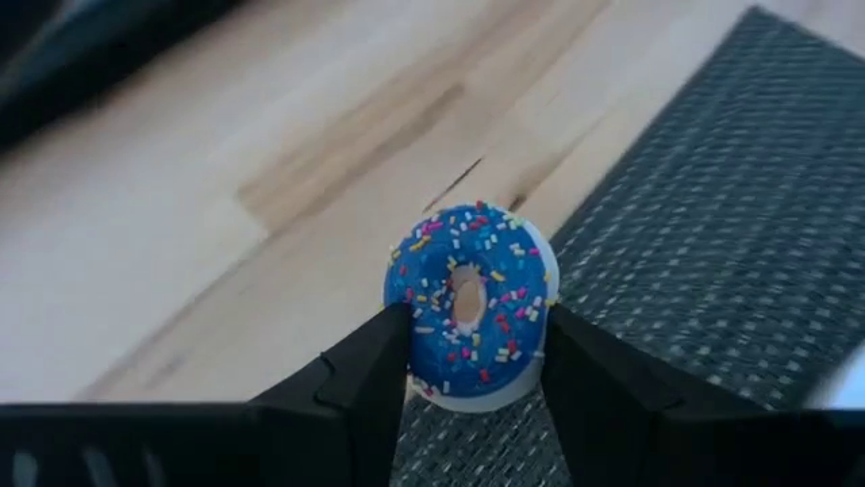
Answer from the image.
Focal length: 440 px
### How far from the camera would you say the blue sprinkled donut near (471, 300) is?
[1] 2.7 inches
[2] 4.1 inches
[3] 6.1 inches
[2]

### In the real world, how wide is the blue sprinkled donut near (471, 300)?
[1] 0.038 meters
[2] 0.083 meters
[1]

